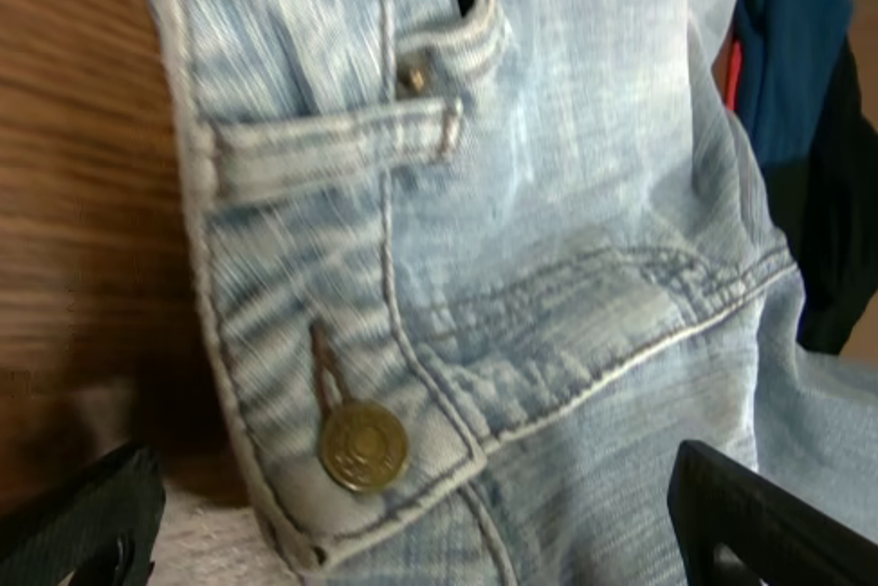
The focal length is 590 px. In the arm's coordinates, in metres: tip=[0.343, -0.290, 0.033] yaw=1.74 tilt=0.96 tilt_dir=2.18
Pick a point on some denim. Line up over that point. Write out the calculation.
Denim: pixel (514, 231)
Going straight down, the gripper lands at: (366, 453)
Error right in the image ≈ 0.068 m
Error up in the image ≈ 0.036 m
Image right, in the arm's axes = (cos(yaw), sin(yaw)) = (cos(1.74), sin(1.74)) = (-0.168, 0.986)
Image up, in the arm's axes = (-sin(yaw), cos(yaw)) = (-0.986, -0.168)
Move = error right * image right + error up * image up = 0.068 * (-0.168, 0.986) + 0.036 * (-0.986, -0.168) = (-0.047, 0.061) m
Goal = tip + move = (0.343, -0.290) + (-0.047, 0.061) = (0.296, -0.229) m
Length of the move = sqrt((-0.047)^2 + 0.061^2) = 0.077 m
Lined up to begin with (within 0.02 m)? 0.077 >= 0.02, so no
